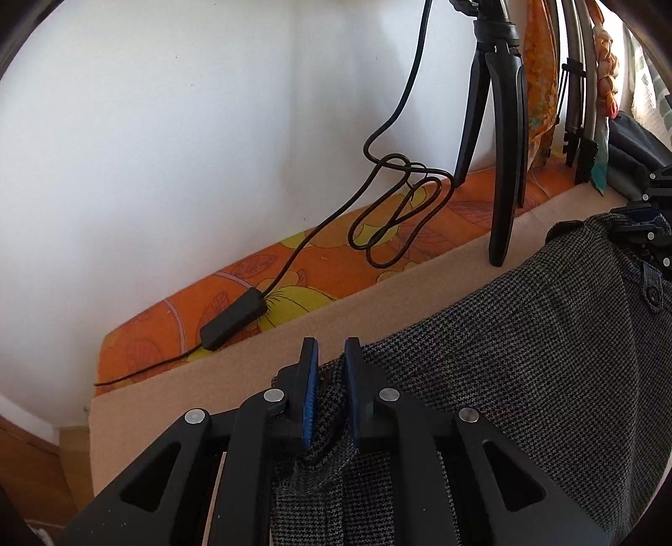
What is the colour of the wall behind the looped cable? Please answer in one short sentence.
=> The wall is white.
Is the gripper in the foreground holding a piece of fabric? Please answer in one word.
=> Yes
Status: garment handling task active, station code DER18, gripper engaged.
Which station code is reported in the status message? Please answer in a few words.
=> Station code DER18
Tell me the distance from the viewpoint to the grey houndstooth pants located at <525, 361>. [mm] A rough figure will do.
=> 102 millimeters
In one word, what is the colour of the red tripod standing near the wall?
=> Black
